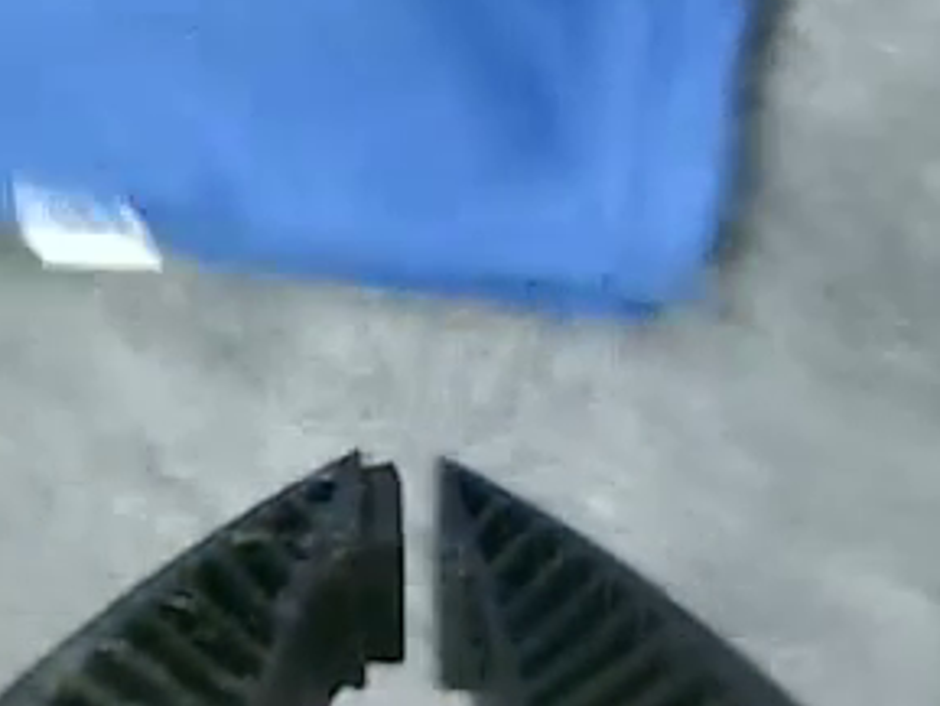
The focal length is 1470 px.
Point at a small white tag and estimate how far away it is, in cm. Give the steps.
Location: (73, 229)
Edge pixels: (17, 221), (158, 249)
Apparent size = √((158 − 17)² + (249 − 221)²) = 144 px
Actual size ≈ 1.9 cm
Depth = focal length × actual size ÷ apparent size = 1470 × 1.9 ÷ 144 = 19.4 cm
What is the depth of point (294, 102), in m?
0.199
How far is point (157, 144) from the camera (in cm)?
20.1
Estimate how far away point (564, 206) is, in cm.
19.8
